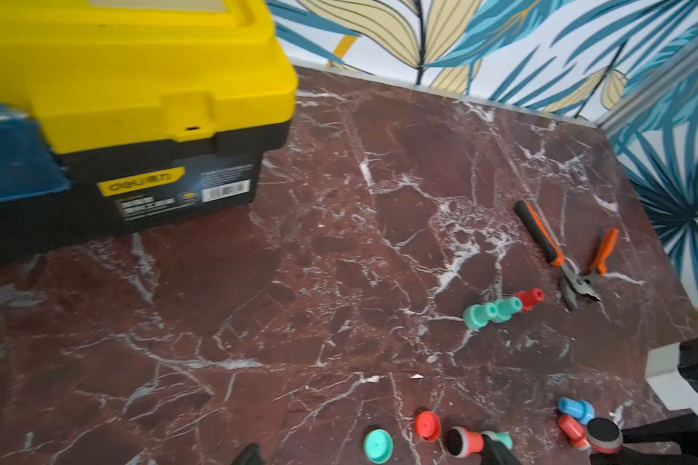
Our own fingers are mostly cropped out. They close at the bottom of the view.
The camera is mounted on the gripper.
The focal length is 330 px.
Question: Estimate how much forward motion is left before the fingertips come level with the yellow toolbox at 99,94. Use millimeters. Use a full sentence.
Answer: In the gripper's forward direction, the gap from the tips to the yellow toolbox at 99,94 measures 129 millimeters.

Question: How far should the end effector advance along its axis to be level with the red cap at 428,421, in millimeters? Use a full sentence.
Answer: To be level with the red cap at 428,421, the gripper must still advance 175 millimeters.

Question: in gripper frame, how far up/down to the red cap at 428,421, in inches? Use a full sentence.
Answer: The gripper's vertical error to the red cap at 428,421, expressed in its own frame, is 7.8 inches down.

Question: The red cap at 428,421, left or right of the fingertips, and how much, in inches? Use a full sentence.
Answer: I need to move sideways to line up with the red cap at 428,421, and the move is 2.2 inches to the right.

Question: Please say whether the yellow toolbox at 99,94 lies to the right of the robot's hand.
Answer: No

